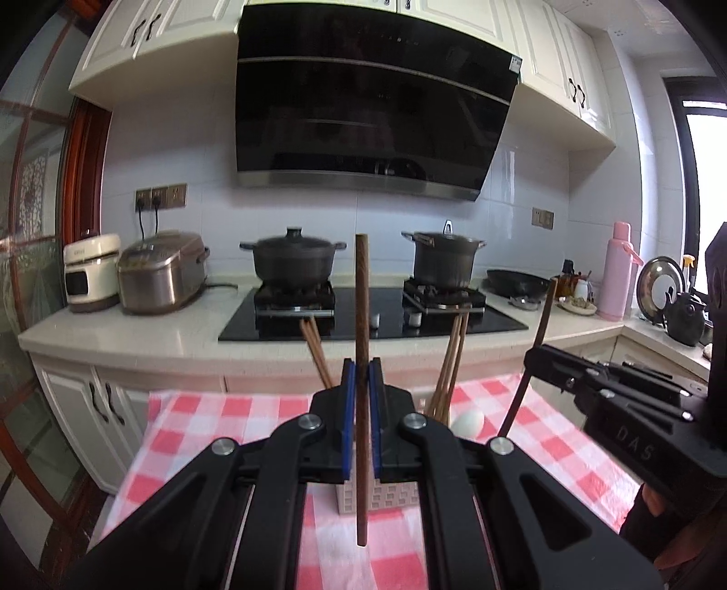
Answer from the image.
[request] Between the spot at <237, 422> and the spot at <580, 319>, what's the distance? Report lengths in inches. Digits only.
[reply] 42.6
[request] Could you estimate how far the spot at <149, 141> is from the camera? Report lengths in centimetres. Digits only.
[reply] 76.1
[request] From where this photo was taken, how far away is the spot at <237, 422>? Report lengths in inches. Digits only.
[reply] 17.1
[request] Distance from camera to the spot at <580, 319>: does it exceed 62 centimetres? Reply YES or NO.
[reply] YES.
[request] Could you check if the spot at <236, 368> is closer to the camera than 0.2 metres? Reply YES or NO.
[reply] NO.
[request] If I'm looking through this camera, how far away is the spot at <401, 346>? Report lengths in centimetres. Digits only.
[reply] 57.5
